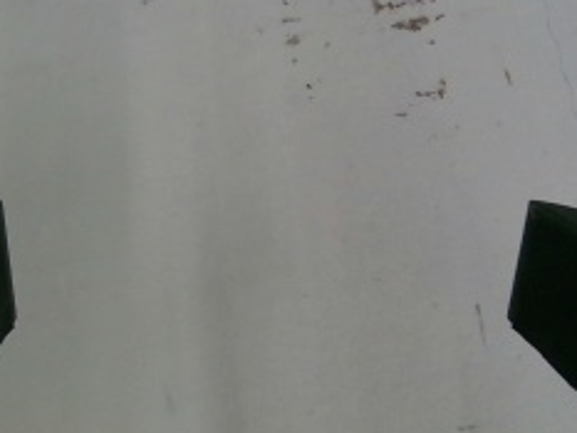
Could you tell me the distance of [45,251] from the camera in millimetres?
206

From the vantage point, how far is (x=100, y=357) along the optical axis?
0.202 meters

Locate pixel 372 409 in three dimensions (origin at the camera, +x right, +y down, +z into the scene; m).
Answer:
(0.031, 0.073, 0.213)

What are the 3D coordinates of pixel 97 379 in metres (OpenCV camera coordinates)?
(-0.073, 0.062, 0.200)

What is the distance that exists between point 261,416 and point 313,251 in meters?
0.066

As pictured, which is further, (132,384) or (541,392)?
(541,392)

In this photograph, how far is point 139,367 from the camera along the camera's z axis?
0.667ft

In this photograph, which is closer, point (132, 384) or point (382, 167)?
point (132, 384)

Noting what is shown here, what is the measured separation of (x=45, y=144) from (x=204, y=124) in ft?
0.221

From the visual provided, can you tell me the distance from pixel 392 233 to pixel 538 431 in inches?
3.54

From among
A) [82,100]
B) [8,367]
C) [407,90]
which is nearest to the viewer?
[8,367]

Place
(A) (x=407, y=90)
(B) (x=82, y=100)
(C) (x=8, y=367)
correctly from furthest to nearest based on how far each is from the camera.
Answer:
(A) (x=407, y=90) → (B) (x=82, y=100) → (C) (x=8, y=367)

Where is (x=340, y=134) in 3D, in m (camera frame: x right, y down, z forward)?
(0.021, -0.035, 0.232)

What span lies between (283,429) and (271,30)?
0.165 m

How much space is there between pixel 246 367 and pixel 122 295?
5.5 centimetres

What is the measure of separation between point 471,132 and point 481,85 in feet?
0.074

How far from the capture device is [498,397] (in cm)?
22.0

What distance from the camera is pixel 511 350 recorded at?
22.4 centimetres

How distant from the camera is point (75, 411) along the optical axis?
197 mm

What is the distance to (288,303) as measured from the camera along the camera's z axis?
0.216 m

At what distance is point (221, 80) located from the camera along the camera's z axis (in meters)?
0.229

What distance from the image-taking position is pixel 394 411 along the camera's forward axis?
0.214 meters

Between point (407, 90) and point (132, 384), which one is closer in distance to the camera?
point (132, 384)
